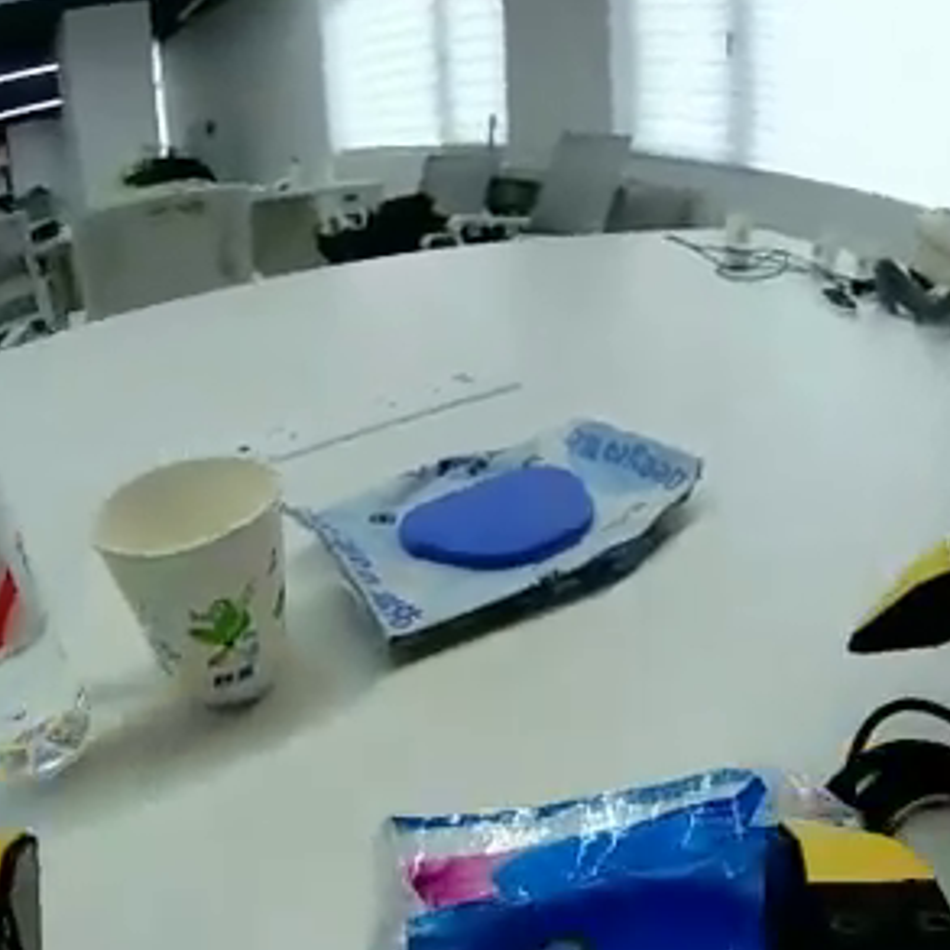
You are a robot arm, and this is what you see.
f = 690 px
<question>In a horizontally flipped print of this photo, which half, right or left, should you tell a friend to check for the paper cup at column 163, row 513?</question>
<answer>Right.</answer>
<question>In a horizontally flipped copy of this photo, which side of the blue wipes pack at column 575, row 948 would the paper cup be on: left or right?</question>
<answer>Right.</answer>
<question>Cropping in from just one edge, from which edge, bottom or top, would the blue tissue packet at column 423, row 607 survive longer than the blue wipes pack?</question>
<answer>Bottom.</answer>
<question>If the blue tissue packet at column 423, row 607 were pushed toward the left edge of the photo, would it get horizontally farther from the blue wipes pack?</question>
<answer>Yes.</answer>
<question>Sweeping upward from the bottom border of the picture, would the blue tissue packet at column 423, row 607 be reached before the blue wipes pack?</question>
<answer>No.</answer>
